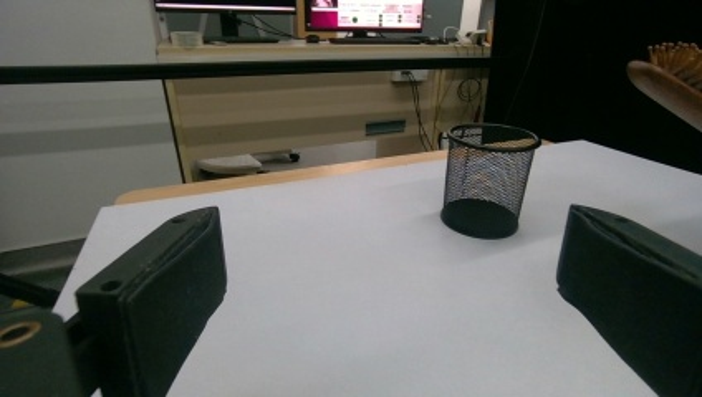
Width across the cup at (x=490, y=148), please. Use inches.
3.0
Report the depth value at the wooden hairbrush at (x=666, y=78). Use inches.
10.7
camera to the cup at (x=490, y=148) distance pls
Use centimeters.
32.5
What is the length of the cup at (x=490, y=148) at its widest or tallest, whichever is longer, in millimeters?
127
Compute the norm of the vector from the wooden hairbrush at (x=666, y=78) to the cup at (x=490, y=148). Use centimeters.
13.3
